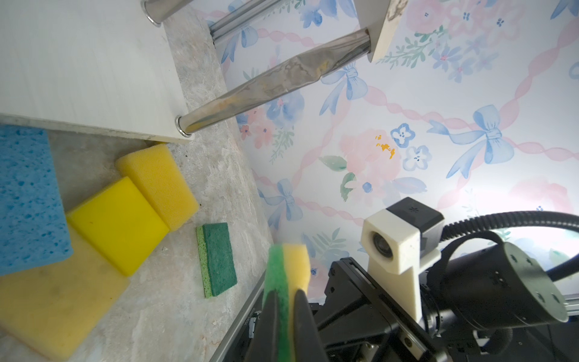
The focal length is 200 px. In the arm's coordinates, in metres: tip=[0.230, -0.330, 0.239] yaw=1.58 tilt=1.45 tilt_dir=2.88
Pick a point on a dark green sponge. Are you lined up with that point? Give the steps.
Dark green sponge: pixel (219, 260)
Where the gripper would land if lowered vertically: (16, 351)
Error right in the image ~ 0.176 m
Error up in the image ~ 0.148 m
Image right, in the arm's axes = (cos(yaw), sin(yaw)) = (cos(1.58), sin(1.58)) = (-0.009, 1.000)
Image up, in the arm's axes = (-sin(yaw), cos(yaw)) = (-1.000, -0.009)
Move = error right * image right + error up * image up = 0.176 * (-0.009, 1.000) + 0.148 * (-1.000, -0.009) = (-0.150, 0.175) m
New position = tip + move = (0.230, -0.330) + (-0.150, 0.175) = (0.080, -0.155) m
Length of the move = sqrt((-0.150)**2 + 0.175**2) = 0.230 m
Lined up (within 0.02 m)? 0.230 >= 0.02, so no
